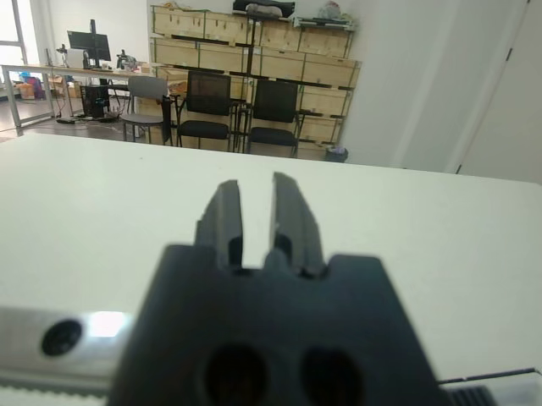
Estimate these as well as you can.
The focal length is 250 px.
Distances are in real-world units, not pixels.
Q: how far away is the spot at column 447, row 383 from the spot at column 384, row 111
A: 2.83 meters
Q: How far back from the lens is the spot at column 484, row 101?
A: 2.21 meters
Q: What distance is the spot at column 339, row 16 from the camera at?
A: 2.48 meters
